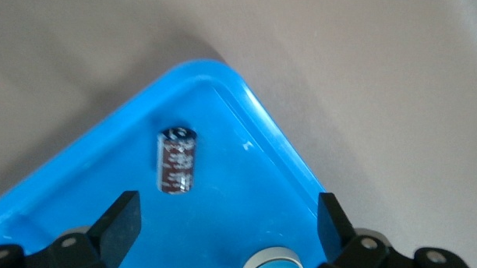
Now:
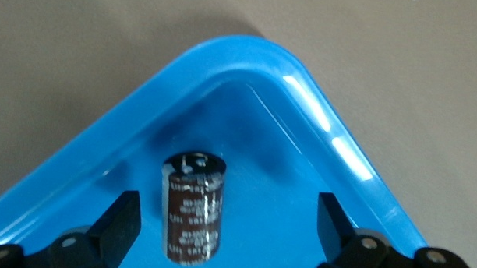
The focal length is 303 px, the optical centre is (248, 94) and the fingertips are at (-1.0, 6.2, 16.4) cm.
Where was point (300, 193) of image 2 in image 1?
[247, 157]
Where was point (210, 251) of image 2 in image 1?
[188, 186]
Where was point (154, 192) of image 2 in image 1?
[151, 152]
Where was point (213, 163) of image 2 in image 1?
[189, 133]
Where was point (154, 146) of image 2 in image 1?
[152, 123]
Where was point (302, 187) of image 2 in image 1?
[248, 154]
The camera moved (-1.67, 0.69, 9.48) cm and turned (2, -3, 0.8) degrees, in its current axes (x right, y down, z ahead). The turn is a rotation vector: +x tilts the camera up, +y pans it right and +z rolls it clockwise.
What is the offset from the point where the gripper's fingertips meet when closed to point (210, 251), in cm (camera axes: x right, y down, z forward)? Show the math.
Same point in image 1: (188, 186)
Lens distortion: small
Corrected for the turn = (188, 186) rotated by (-2, 3, -0.8) degrees = (205, 198)
Shift in y = 198 - 251 = -53 px
Pixels from centre = 198 - 94 = 104 px
Depth = (focal length * move down - pixels from centre * move ahead) / shift = (303 * 0.69 - 104 * 9.48) / (-53) = (209.07 - 985.92) / (-53) = -776.85 / (-53) = 14.7 cm
Right of the camera = (x - centre x) * depth / focal length = (210 - 248) * 14.7 / 303 = -1.8 cm
Down from the camera = (y - centre y) * depth / focal length = (251 - 94) * 14.7 / 303 = 7.6 cm
Offset = (right, down, depth) - fingertips = (-1.8, 7.6, 14.7) - (-1.0, 6.2, 16.4) = (-0.8, 1.4, -1.7) cm
If I closed now, would that point be between the fingertips? maybe
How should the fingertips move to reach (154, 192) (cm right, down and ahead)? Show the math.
Same point in image 1: (151, 152)
Lens distortion: small
Corrected for the turn = (151, 152) rotated by (-2, 3, -0.8) degrees = (168, 163)
Shift in y = 163 - 192 = -29 px
Pixels from centre = 163 - 94 = 69 px
Depth = (focal length * move down - pixels from centre * move ahead) / shift = (303 * 0.69 - 69 * 9.48) / (-29) = (209.07 - 654.12) / (-29) = -445.05 / (-29) = 15.3 cm
Right of the camera = (x - centre x) * depth / focal length = (154 - 248) * 15.3 / 303 = -4.7 cm
Down from the camera = (y - centre y) * depth / focal length = (192 - 94) * 15.3 / 303 = 4.9 cm
Offset = (right, down, depth) - fingertips = (-4.7, 4.9, 15.3) - (-1.0, 6.2, 16.4) = (-3.7, -1.3, -1.1) cm
If I closed now, would that point be between the fingertips? maybe
